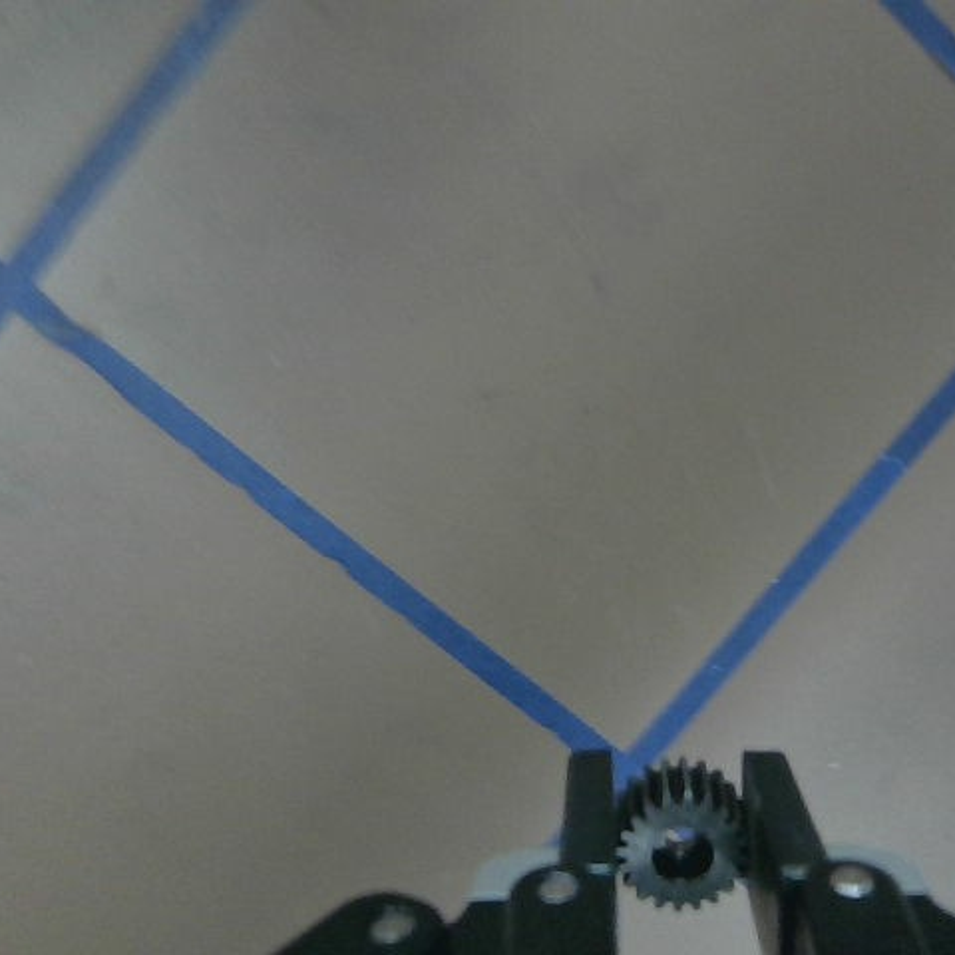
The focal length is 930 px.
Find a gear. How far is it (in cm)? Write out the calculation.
Position in the image: (681, 846)
Endpoints: (679, 908), (686, 761)
Size in pixels = √((686 - 679)² + (908 - 761)²) = 147 px
True size ≈ 2.2 cm
Distance = focal length × true size / size in pixels = 930 × 2.2 / 147 = 13.9 cm
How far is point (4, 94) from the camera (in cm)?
26.1
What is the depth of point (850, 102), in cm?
28.3
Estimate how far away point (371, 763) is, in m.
0.299
